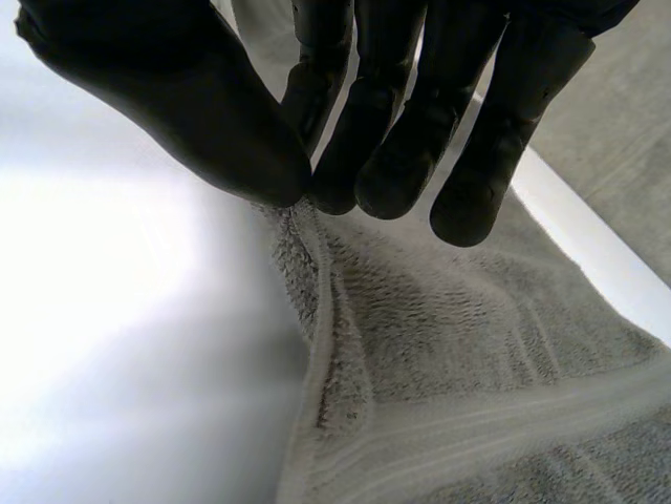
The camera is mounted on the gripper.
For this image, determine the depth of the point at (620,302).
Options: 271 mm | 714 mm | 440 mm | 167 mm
440 mm
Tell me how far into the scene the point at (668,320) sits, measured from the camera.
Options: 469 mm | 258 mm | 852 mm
469 mm
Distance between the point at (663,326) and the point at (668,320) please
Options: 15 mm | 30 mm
30 mm
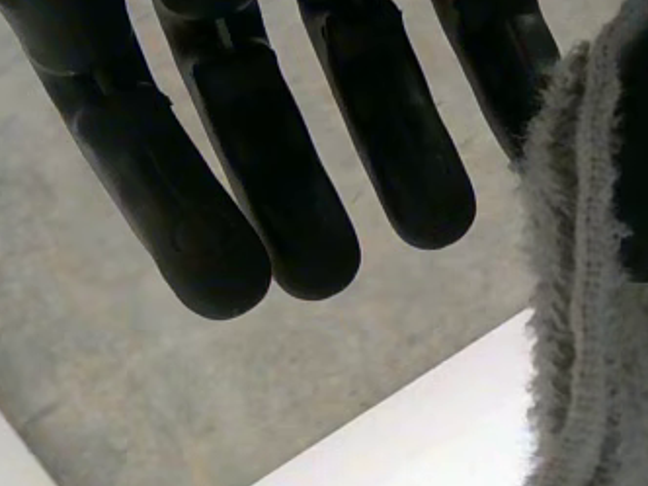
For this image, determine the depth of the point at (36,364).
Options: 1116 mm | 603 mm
603 mm
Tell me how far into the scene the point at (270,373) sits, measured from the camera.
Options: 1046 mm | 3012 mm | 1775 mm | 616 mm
616 mm
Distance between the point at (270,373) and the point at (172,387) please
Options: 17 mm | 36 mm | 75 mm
75 mm
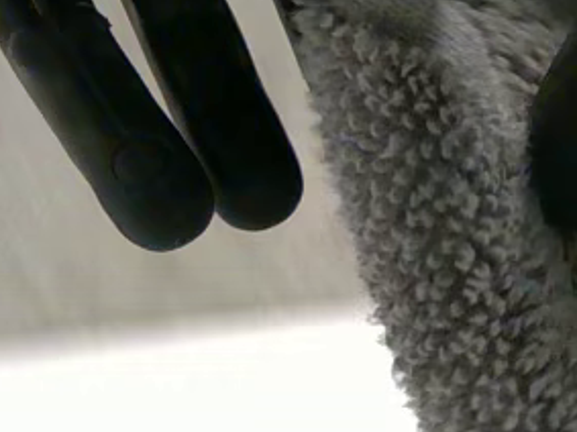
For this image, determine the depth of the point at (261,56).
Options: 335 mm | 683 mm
683 mm
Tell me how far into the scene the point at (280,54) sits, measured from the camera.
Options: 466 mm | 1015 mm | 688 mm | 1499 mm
688 mm
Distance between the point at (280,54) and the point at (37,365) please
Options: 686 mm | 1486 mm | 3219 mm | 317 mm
317 mm
